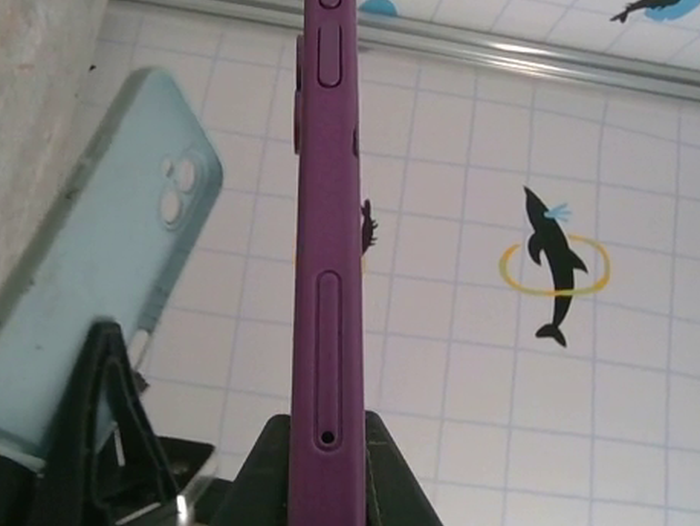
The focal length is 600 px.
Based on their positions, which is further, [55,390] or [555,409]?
[555,409]

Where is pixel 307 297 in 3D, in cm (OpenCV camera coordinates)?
(-0.5, 0.4, 7.7)

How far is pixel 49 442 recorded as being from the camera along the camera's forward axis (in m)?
0.204

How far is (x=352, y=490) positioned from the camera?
7.0cm

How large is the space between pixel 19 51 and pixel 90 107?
22.5 centimetres

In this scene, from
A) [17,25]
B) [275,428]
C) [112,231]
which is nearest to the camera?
[275,428]

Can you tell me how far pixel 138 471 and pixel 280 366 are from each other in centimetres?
42.5

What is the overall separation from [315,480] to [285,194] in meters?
0.635

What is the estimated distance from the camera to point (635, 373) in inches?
28.26

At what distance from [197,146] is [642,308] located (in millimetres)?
638

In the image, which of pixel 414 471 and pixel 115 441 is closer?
pixel 115 441

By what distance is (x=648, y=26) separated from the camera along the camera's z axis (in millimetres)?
692

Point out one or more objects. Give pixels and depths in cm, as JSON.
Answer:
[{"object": "phone", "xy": [327, 251], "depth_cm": 7.9}]

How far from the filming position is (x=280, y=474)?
73 mm

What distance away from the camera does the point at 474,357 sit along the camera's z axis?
0.693 m

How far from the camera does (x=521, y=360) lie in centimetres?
70.0

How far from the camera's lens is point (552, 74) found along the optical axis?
75.1 cm

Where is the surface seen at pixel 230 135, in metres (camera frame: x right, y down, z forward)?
(-0.142, -0.150, 0.694)
